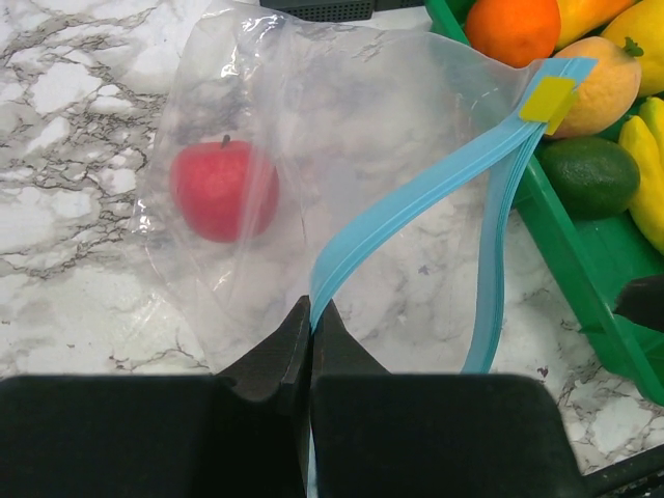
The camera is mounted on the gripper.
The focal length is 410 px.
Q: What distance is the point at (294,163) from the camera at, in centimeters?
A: 35.4 cm.
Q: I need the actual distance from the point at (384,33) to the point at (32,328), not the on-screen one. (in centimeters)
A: 39.3 cm.
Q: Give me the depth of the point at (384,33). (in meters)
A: 0.373 m.
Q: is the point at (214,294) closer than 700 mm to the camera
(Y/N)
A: Y.
